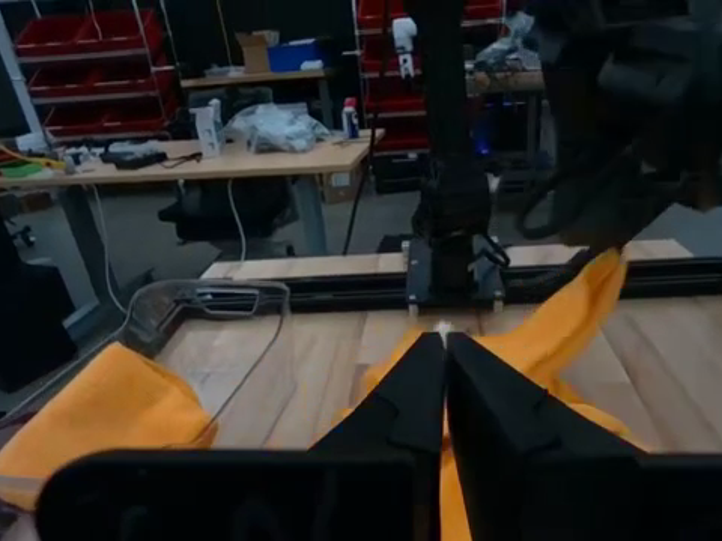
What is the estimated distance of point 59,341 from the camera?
221.6cm

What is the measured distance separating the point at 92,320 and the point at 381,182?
2.014m

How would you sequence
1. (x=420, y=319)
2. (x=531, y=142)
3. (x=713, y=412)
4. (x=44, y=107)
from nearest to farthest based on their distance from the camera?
(x=713, y=412)
(x=420, y=319)
(x=531, y=142)
(x=44, y=107)

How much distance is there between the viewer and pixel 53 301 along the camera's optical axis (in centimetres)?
218.1

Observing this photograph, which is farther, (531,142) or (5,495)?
(531,142)

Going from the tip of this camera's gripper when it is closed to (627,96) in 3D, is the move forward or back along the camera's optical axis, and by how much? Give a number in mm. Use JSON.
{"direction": "forward", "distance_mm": 161}

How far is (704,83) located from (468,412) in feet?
0.873

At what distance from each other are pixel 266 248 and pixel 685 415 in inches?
89.27

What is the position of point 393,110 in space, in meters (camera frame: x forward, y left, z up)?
(3.548, -0.244, 1.167)

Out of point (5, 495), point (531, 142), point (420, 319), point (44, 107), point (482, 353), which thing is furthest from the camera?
point (44, 107)

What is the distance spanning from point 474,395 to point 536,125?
3.300 meters

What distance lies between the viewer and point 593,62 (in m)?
0.292

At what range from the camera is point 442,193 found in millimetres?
550

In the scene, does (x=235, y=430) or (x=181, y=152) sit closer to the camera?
(x=235, y=430)

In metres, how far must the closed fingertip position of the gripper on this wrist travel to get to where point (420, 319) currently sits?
0.496

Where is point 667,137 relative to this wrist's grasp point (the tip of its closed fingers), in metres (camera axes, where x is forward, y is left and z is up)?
(0.154, -0.154, 0.096)

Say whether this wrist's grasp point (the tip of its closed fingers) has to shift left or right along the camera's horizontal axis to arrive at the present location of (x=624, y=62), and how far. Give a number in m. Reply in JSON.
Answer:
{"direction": "right", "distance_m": 0.134}

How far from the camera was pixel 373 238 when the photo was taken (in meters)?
2.881

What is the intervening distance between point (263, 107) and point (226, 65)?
2.159 metres

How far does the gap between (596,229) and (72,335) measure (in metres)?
2.525

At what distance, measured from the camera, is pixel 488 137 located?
313.1 centimetres

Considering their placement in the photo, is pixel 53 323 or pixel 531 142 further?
pixel 531 142

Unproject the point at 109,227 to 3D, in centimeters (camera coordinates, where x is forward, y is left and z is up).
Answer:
(363.9, 178.2, 30.5)

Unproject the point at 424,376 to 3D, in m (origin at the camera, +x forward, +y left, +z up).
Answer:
(0.079, -0.011, -0.017)

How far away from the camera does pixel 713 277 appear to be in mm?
576

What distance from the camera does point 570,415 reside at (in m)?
0.065

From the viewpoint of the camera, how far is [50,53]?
152.79 inches
